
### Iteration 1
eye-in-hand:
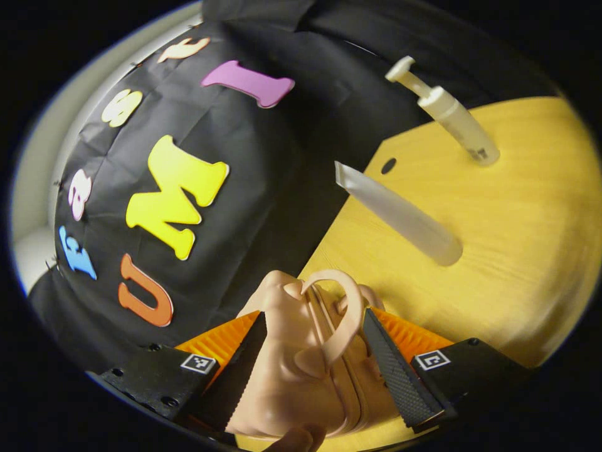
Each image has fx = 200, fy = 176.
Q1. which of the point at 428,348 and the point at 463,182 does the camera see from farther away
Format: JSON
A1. {"estimate": "point at 463,182"}

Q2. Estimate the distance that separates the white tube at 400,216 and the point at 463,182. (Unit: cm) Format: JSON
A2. {"estimate_cm": 18.4}


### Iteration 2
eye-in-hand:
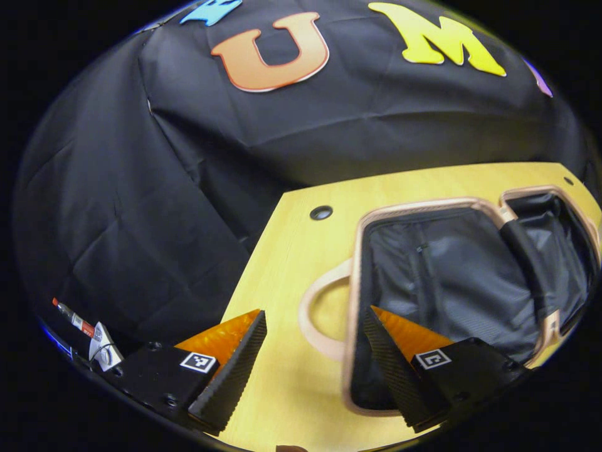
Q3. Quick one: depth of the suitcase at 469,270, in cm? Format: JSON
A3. {"estimate_cm": 16.4}

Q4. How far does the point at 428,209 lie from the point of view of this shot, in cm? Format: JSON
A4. {"estimate_cm": 24.6}

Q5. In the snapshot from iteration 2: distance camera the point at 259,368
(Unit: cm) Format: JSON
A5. {"estimate_cm": 18.5}

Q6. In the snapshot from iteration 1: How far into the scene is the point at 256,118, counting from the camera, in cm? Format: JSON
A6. {"estimate_cm": 46.0}


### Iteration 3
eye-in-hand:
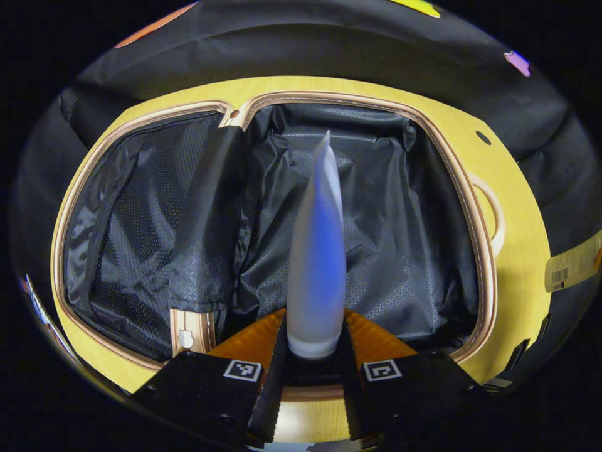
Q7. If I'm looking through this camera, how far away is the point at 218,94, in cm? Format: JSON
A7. {"estimate_cm": 28.6}

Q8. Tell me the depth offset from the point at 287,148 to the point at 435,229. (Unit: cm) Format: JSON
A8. {"estimate_cm": -4.0}


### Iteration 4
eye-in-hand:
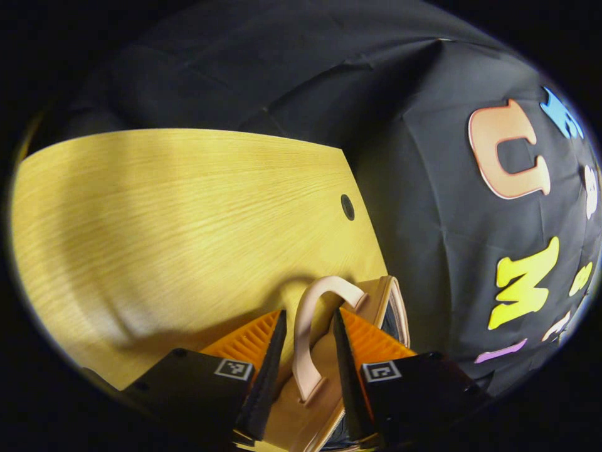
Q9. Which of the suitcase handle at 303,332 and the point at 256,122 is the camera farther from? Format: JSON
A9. {"estimate": "point at 256,122"}


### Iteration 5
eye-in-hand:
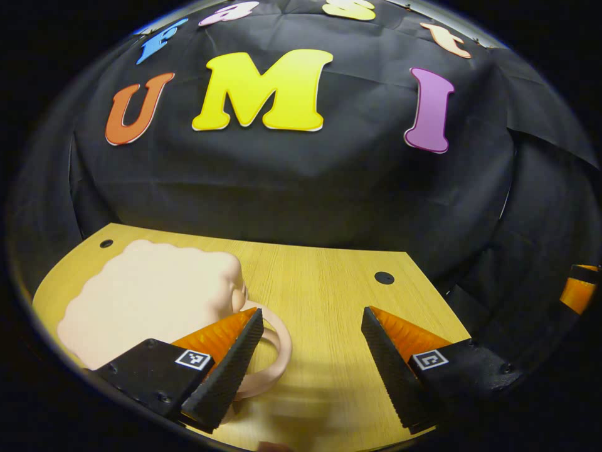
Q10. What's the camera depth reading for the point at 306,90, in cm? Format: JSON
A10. {"estimate_cm": 35.5}

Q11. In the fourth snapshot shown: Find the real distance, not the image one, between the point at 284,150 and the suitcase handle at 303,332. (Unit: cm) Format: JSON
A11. {"estimate_cm": 21.0}

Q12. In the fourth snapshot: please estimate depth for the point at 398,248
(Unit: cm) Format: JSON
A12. {"estimate_cm": 45.7}

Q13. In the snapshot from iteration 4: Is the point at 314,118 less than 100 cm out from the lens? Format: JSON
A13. {"estimate": true}

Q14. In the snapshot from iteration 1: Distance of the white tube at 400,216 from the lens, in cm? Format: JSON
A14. {"estimate_cm": 14.6}

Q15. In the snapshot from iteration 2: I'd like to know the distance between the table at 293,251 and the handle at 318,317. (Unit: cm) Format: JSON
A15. {"estimate_cm": 15.4}

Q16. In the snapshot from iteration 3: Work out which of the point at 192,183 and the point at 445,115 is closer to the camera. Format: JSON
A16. {"estimate": "point at 192,183"}

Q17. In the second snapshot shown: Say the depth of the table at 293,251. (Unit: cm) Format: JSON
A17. {"estimate_cm": 35.3}

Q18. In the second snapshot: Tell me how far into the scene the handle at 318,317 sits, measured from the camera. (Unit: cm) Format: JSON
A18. {"estimate_cm": 22.5}

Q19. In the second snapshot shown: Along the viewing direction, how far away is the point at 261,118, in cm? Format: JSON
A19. {"estimate_cm": 39.2}

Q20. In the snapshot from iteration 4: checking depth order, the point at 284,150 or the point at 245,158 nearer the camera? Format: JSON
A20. {"estimate": "point at 245,158"}

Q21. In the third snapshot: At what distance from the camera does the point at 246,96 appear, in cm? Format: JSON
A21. {"estimate_cm": 27.8}

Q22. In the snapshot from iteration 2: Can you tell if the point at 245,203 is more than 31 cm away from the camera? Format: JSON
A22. {"estimate": true}

